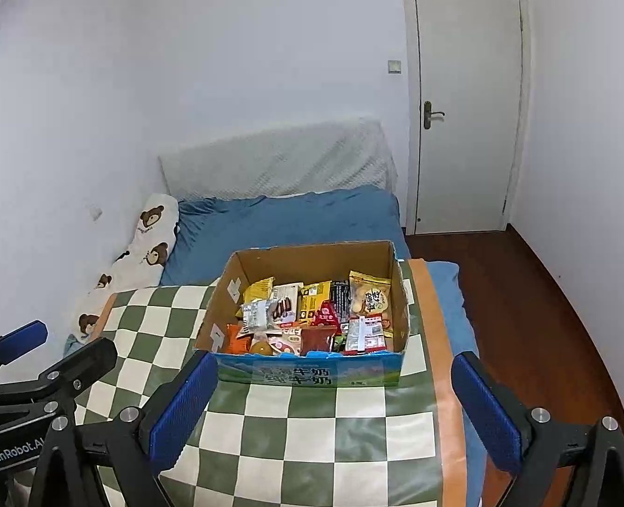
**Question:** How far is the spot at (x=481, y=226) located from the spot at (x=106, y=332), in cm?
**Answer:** ~269.8 cm.

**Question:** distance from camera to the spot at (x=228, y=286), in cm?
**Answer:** ~60.1 cm.

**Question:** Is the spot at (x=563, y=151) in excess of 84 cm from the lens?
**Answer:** Yes.

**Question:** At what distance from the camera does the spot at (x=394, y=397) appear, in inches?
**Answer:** ~16.8 in.

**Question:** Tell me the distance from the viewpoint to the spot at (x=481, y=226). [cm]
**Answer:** ~225.8 cm.

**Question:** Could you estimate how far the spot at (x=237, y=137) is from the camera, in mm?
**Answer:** ~1712 mm.

